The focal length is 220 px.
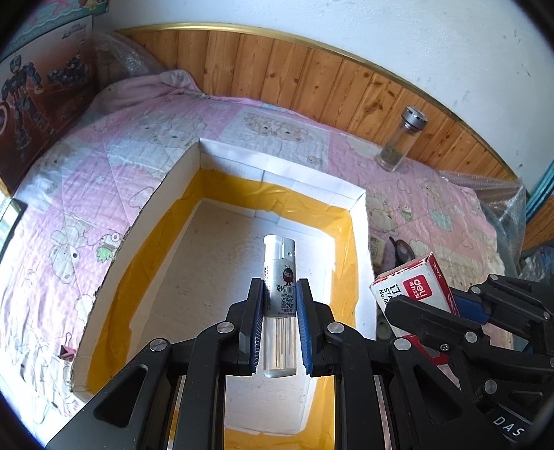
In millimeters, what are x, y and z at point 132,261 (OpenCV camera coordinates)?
(-138, 34, 177)

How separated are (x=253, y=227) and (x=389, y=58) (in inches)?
22.05

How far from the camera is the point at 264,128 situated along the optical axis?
20.11 inches

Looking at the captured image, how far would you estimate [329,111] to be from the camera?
57.2 centimetres

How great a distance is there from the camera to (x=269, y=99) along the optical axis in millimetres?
570

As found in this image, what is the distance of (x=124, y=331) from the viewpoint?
17.7 cm

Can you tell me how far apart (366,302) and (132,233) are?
8.73 inches

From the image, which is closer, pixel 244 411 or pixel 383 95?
pixel 244 411

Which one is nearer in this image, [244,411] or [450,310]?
[450,310]

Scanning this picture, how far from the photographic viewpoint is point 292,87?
1.736 feet

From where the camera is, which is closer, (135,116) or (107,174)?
(107,174)

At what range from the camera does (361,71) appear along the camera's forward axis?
455mm

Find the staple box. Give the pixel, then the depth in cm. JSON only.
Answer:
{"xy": [410, 287], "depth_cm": 9.1}

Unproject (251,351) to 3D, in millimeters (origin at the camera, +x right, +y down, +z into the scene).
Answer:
(-9, 46, 72)

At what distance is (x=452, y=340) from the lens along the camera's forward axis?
6.5cm

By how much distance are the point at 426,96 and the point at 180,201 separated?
26.77 inches

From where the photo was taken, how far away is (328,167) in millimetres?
474

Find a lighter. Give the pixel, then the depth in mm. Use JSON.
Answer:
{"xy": [281, 273], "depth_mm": 120}

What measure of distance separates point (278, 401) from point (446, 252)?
0.484 meters
